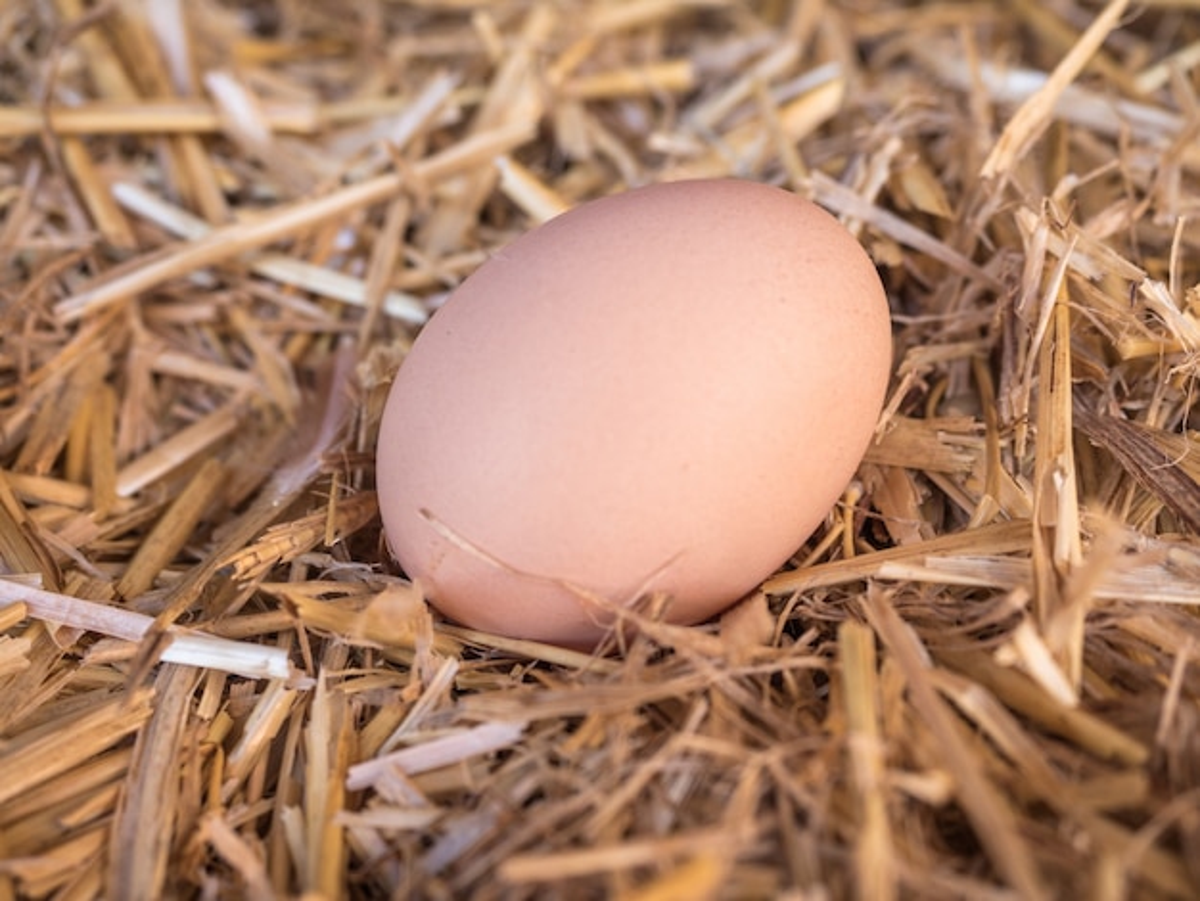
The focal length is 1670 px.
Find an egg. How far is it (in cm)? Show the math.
Location: (633, 411)
Edge pixels: (403, 564), (867, 257)
Apparent size = sqrt((867 - 403)^2 + (564 - 257)^2) = 556 px
Real size ≈ 5.5 cm
Depth = focal length * real size / apparent size = 1670 * 5.5 / 556 = 16.5 cm
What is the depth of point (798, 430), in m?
0.165
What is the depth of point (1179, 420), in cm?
18.7
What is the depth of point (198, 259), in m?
0.213
